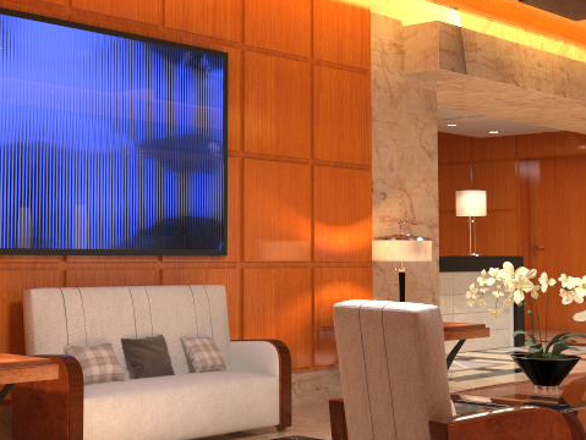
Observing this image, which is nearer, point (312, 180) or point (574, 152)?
point (312, 180)

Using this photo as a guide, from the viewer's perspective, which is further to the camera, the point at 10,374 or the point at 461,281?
the point at 461,281

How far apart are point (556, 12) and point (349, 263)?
9.75 ft

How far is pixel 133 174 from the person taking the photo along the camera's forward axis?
700 cm

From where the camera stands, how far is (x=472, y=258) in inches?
520

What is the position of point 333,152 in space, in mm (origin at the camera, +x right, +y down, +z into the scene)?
(320, -545, 8680)

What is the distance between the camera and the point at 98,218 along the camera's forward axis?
22.2 feet

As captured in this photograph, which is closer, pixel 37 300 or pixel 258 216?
pixel 37 300

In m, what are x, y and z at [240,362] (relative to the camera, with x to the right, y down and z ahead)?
(-0.35, 0.94, 7.22)

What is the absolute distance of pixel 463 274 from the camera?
13135mm

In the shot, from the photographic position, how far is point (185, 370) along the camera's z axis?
691 centimetres

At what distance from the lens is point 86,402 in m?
5.84

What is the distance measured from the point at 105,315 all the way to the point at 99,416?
78 centimetres

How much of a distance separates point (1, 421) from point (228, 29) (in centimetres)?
319

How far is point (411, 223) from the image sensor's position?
9569 millimetres

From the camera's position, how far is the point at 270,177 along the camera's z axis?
8101mm

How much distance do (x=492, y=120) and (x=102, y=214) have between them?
8.68 metres

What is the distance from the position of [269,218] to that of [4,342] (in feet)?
8.06

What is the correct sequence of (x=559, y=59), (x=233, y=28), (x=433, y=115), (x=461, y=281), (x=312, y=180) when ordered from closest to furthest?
(x=233, y=28) < (x=312, y=180) < (x=433, y=115) < (x=559, y=59) < (x=461, y=281)

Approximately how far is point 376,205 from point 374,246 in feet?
3.15

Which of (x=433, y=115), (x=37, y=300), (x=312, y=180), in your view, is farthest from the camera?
(x=433, y=115)

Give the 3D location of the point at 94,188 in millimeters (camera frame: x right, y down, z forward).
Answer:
(-1245, -196, 6750)

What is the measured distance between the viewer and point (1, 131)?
20.4 feet
